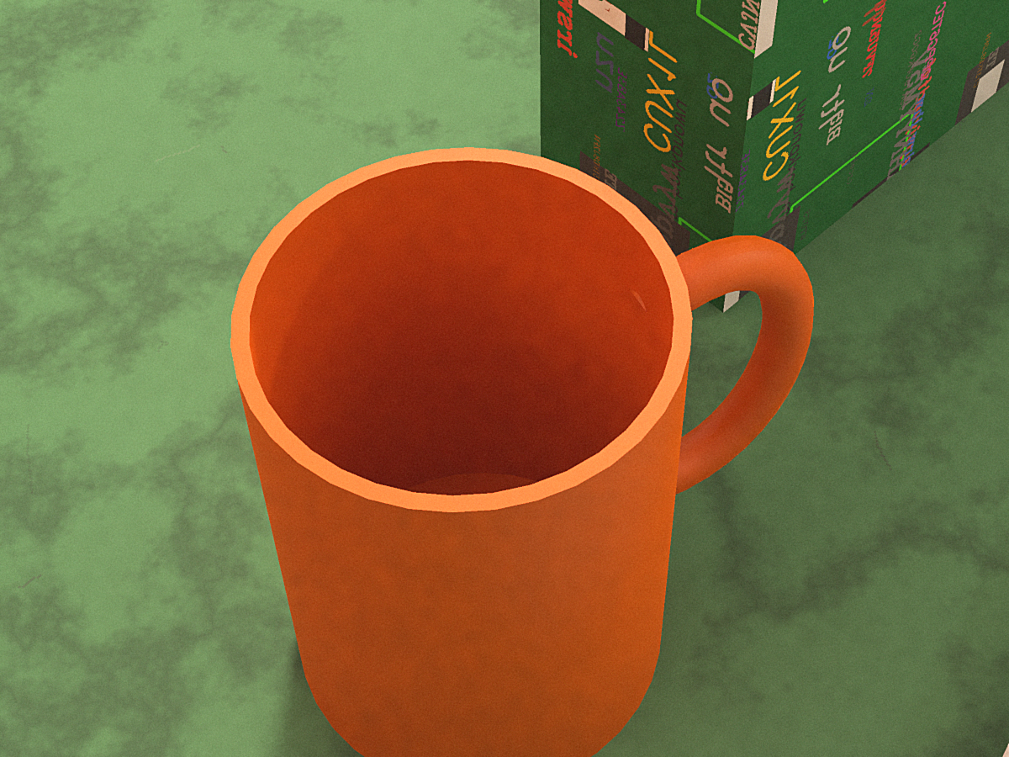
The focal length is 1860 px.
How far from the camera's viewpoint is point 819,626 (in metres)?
0.385

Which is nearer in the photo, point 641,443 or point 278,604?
point 641,443

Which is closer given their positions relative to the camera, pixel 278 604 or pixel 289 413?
pixel 289 413

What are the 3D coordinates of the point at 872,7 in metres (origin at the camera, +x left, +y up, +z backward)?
(-0.078, 0.078, -0.393)

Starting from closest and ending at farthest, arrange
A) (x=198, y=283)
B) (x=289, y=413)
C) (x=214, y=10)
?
(x=289, y=413)
(x=198, y=283)
(x=214, y=10)

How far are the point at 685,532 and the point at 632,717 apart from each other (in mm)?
46

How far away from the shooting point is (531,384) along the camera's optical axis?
375 millimetres

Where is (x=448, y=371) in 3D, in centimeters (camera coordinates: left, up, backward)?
(1.1, 0.1, -37.4)

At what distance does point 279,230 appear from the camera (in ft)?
1.036

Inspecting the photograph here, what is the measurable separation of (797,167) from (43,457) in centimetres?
18.0

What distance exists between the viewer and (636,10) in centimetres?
38.9

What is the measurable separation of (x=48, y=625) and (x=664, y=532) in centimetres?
13.9

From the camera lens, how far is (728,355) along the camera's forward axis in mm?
427

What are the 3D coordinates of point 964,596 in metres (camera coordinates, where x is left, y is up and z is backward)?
(-0.096, -0.046, -0.389)

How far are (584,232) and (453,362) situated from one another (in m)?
0.054

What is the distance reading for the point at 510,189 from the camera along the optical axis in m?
0.329

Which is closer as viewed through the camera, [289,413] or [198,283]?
[289,413]

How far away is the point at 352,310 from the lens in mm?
346

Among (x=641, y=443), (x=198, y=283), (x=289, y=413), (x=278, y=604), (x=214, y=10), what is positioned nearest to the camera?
(x=641, y=443)

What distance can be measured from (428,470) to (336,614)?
81 mm

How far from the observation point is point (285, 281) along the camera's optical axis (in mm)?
321

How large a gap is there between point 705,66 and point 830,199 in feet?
0.232

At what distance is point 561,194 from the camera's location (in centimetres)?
32.5
